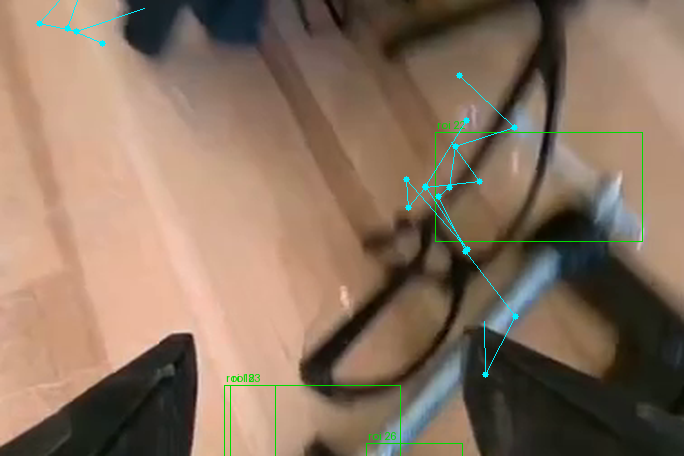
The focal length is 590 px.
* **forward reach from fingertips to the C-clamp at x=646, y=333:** 90 mm
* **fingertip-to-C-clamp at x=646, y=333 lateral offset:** 122 mm right
